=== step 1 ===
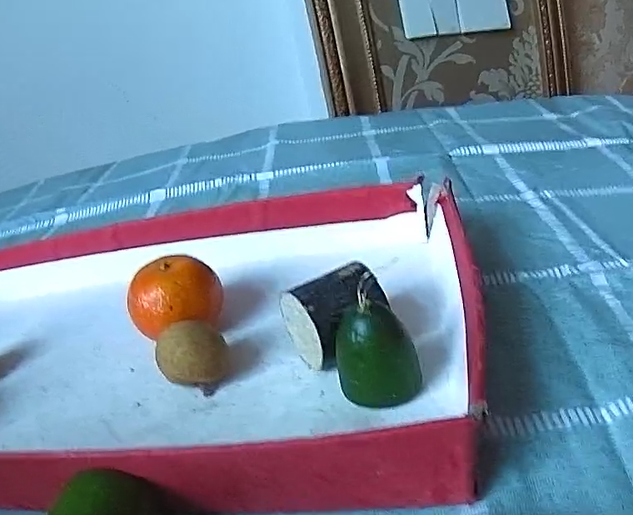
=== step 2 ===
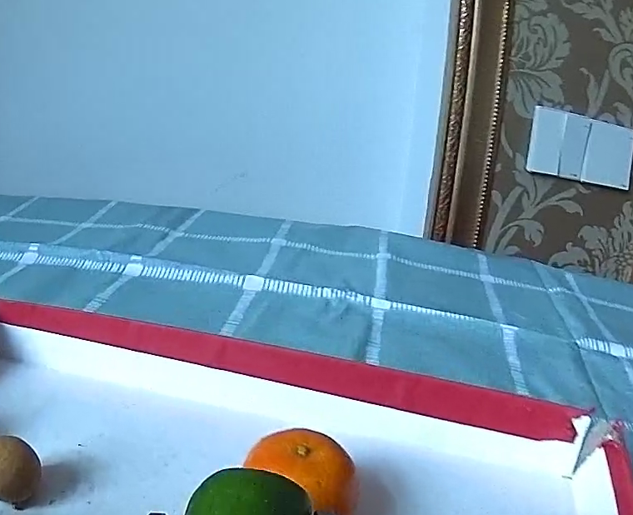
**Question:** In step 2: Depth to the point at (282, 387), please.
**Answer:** About 0.278 m from the camera.

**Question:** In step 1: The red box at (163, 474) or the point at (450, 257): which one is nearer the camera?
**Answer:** The red box at (163, 474) is closest.

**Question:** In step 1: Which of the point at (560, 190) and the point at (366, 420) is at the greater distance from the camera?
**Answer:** The point at (560, 190) is deeper.

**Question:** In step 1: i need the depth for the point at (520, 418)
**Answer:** 0.202 m or so.

